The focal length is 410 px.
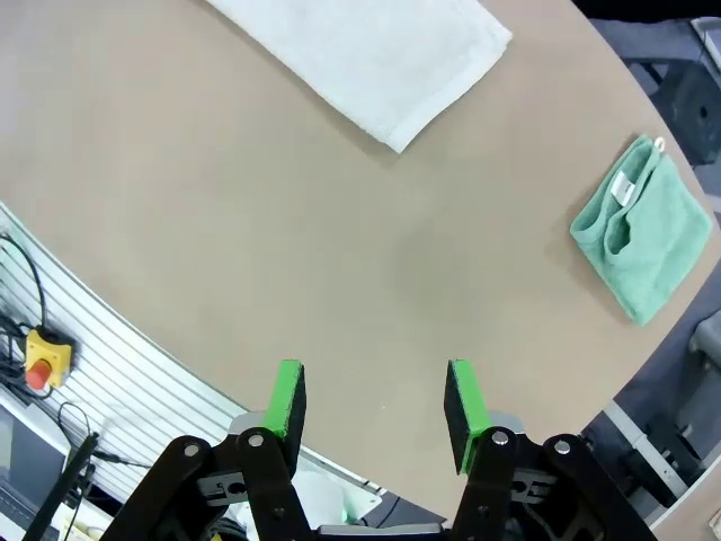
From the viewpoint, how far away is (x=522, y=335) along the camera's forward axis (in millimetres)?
447

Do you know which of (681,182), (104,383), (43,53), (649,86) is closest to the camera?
(43,53)

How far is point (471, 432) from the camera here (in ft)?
0.363

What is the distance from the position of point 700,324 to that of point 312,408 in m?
2.011

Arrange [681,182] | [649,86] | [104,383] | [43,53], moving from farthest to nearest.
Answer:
[649,86], [104,383], [681,182], [43,53]

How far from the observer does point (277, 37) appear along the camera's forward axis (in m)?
0.336

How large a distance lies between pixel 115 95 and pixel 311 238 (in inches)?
10.31

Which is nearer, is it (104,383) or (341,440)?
(341,440)

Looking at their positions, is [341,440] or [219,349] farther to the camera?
[341,440]

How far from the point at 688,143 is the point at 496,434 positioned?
1254 mm

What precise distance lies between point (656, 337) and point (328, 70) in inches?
21.14

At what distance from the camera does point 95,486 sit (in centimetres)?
67.9

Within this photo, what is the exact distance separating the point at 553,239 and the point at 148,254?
438 millimetres

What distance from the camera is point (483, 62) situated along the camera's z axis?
353mm

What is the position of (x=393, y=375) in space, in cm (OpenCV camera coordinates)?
(3.5, 10.9, 45.2)

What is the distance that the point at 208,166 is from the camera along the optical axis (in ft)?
1.216

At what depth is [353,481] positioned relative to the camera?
663 mm

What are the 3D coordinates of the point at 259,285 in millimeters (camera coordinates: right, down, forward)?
(-105, 7, 411)

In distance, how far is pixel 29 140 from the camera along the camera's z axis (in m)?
0.340

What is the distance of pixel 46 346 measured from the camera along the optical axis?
50.6cm

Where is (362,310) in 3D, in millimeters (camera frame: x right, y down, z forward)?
(0, 33, 426)

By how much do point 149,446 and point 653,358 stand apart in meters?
2.002
